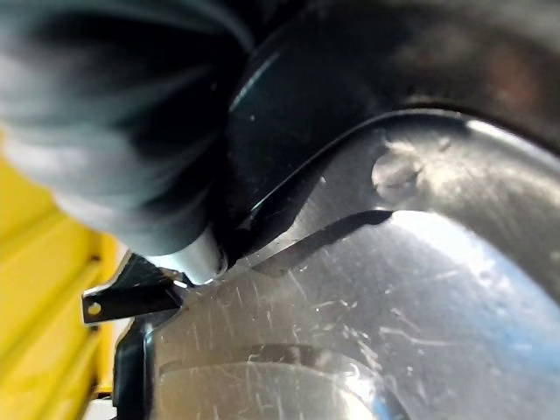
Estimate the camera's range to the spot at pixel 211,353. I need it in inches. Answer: Depth: 5.1 inches.
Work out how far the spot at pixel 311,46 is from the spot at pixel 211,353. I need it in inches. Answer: Around 5.0 inches, point to point.
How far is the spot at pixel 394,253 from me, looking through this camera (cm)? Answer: Roughly 8.5 centimetres.
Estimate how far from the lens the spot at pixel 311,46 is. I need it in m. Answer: It's 0.073 metres away.
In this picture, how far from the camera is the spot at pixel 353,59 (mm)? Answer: It's about 75 millimetres away.
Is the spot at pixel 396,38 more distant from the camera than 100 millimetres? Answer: No
